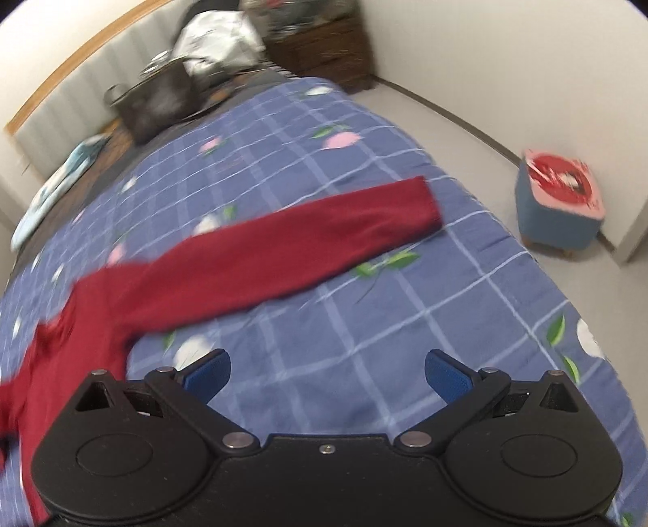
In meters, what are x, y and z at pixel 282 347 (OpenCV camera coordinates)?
(-0.043, 0.064, 0.279)

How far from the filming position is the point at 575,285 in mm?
703

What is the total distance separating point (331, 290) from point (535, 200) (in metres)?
0.694

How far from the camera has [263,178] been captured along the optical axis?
0.413 m

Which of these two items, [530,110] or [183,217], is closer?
[183,217]

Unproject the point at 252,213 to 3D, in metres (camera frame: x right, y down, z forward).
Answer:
(-0.098, -0.087, 0.383)

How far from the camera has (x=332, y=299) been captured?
0.290 metres

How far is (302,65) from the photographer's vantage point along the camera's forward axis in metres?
1.319

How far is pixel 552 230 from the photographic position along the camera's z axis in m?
0.688

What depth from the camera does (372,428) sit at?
0.716ft

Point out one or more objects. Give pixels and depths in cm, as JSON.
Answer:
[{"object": "dark bag", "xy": [162, 101], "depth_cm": 73.0}, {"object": "bedspread", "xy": [365, 345], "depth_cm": 25.7}, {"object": "small blue stool", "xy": [559, 203], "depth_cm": 61.7}]

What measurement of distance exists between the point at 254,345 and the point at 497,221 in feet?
0.946

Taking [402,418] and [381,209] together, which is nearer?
[402,418]

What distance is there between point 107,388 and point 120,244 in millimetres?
497

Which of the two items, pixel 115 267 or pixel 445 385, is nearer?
pixel 445 385

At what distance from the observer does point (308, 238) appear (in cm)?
32.4

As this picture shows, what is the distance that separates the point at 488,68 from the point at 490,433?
4.116 ft

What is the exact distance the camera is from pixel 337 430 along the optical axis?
0.225m
